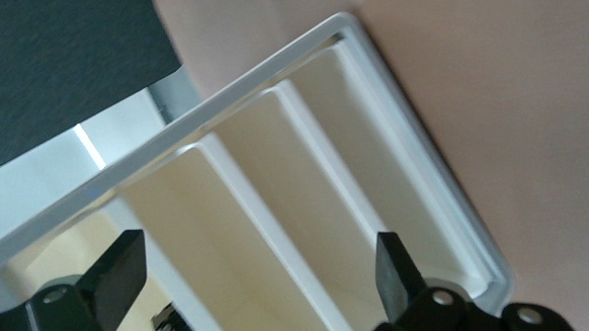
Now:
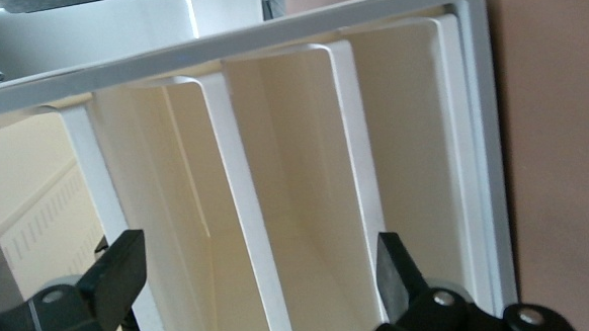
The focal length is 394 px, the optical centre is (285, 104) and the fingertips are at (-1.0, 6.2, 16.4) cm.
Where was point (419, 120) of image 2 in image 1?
[353, 122]
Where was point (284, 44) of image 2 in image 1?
[240, 100]
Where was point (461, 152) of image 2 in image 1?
[396, 132]
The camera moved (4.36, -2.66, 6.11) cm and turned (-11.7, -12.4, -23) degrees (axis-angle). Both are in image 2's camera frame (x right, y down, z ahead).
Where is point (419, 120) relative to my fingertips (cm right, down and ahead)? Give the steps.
Same point in image 1: (353, 122)
Lens distortion: small
Without the rotation = (353, 122) rotated by (11.7, 12.4, 23) degrees = (447, 86)
Parallax in y = 86 - 120 = -34 px
Pixels from centre = 86 - 104 = -18 px
Depth = (focal length * move down - pixels from centre * move ahead) / parallax = (394 * (-2.66) - (-18) * 6.11) / (-34) = (-1048.04 - (-109.98)) / (-34) = -938.06 / (-34) = 27.6 cm
Right of the camera = (x - centre x) * depth / focal length = (419 - 285) * 27.6 / 394 = 9.4 cm
Down from the camera = (y - centre y) * depth / focal length = (120 - 104) * 27.6 / 394 = 1.1 cm
From the fingertips = (right, down, depth) - fingertips = (9.4, 1.1, 27.6) - (-1.0, 6.2, 16.4) = (10.4, -5.1, 11.2) cm
If I closed now, would that point be between the fingertips? no
